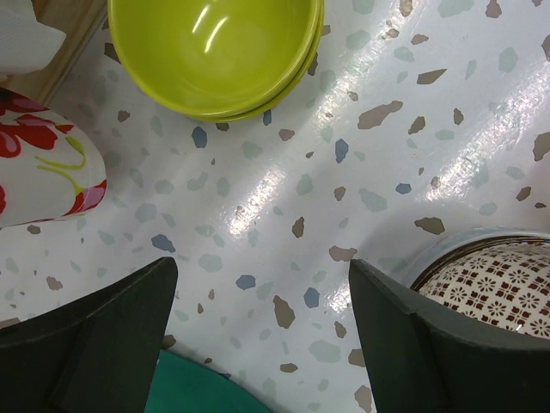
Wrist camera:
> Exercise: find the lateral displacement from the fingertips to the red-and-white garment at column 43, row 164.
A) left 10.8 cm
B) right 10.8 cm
A) left 10.8 cm
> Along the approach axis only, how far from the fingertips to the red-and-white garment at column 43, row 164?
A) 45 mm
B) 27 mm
A) 45 mm
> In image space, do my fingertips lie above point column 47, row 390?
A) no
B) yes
B) yes
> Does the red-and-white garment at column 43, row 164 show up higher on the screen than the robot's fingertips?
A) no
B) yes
B) yes
